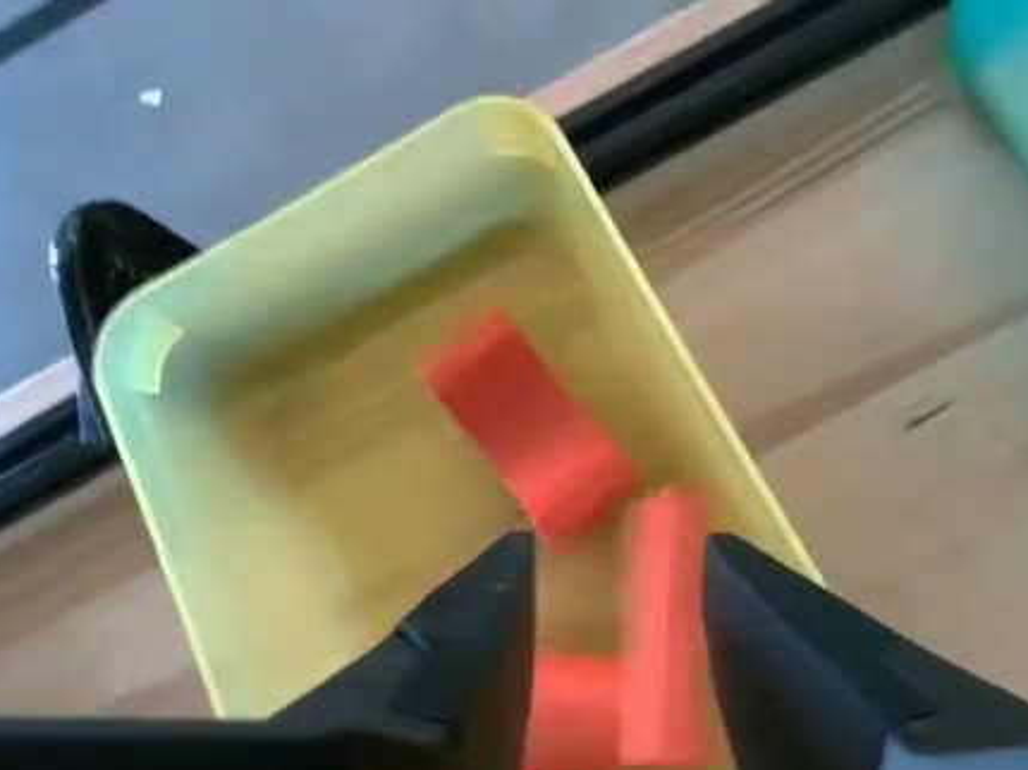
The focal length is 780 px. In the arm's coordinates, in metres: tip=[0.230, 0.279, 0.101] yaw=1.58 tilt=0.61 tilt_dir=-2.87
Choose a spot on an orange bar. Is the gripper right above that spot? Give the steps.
Orange bar: pixel (663, 589)
Where the gripper would land: (665, 595)
Gap right in the picture ≈ -0.001 m
Gap up in the picture ≈ 0.002 m
Picture right, in the arm's axes = (cos(yaw), sin(yaw)) = (cos(1.58), sin(1.58)) = (-0.009, 1.000)
Picture up, in the arm's axes = (-sin(yaw), cos(yaw)) = (-1.000, -0.009)
Move = gap right × picture right + gap up × picture up = -0.001 × (-0.009, 1.000) + 0.002 × (-1.000, -0.009) = (-0.002, -0.001) m
Goal = tip + move = (0.230, 0.279) + (-0.002, -0.001) = (0.228, 0.278) m
Length of the move = √((-0.002)² + (-0.001)²) = 0.002 m
Lined up (within 0.02 m)? 0.002 < 0.02, so yes
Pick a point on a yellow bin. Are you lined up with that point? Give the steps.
Yellow bin: pixel (323, 498)
Where the gripper would land: (665, 595)
Gap right in the picture ≈ -0.106 m
Gap up in the picture ≈ 0.032 m
Picture right, in the arm's axes = (cos(yaw), sin(yaw)) = (cos(1.58), sin(1.58)) = (-0.009, 1.000)
Picture up, in the arm's axes = (-sin(yaw), cos(yaw)) = (-1.000, -0.009)
Move = gap right × picture right + gap up × picture up = -0.106 × (-0.009, 1.000) + 0.032 × (-1.000, -0.009) = (-0.031, -0.106) m
Goal = tip + move = (0.230, 0.279) + (-0.031, -0.106) = (0.199, 0.173) m
Length of the move = √((-0.031)² + (-0.106)²) = 0.110 m
Lined up (within 0.02 m)? 0.110 ≥ 0.02, so no
